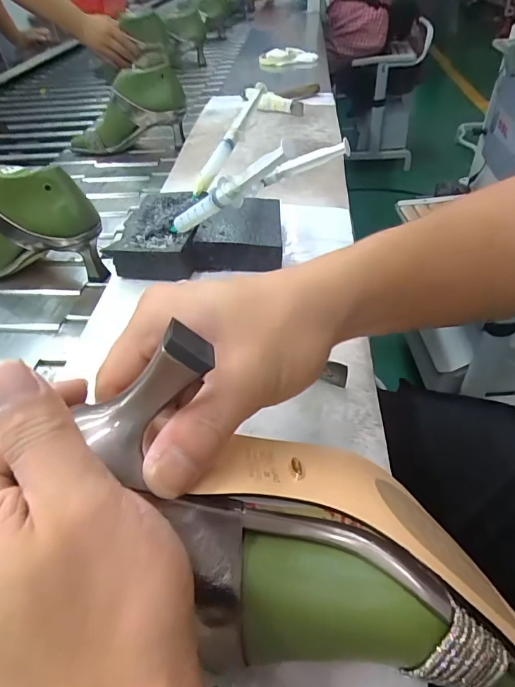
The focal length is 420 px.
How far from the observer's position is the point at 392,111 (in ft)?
7.162

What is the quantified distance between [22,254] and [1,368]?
43.3cm

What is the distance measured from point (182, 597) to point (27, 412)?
79 millimetres

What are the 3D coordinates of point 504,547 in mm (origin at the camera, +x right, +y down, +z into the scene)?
(194, 160, 332)

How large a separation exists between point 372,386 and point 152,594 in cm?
22.8

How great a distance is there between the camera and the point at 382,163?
2.193 m

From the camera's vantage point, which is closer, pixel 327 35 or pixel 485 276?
pixel 485 276

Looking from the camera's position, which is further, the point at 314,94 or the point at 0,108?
the point at 0,108

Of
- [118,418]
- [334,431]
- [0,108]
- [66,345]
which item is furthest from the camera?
[0,108]

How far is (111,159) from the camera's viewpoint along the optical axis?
0.821m

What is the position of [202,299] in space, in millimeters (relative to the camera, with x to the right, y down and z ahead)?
(-25, -20, 193)

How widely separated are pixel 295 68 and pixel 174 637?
4.194 ft

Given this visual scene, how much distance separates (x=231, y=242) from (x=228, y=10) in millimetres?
2328

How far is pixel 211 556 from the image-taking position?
0.168 m

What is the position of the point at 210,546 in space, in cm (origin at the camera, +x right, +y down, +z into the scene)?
(-1.9, 8.1, 16.8)

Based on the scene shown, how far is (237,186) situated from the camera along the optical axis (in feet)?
1.130

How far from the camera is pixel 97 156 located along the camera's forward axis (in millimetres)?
825

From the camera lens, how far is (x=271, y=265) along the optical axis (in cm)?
42.1

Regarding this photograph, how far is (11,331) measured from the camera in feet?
1.552

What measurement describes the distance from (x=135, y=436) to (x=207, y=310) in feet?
0.204

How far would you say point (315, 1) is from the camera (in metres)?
1.825

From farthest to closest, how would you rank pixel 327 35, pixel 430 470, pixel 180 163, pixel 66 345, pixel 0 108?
1. pixel 327 35
2. pixel 0 108
3. pixel 180 163
4. pixel 66 345
5. pixel 430 470

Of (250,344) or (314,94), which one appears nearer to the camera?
(250,344)
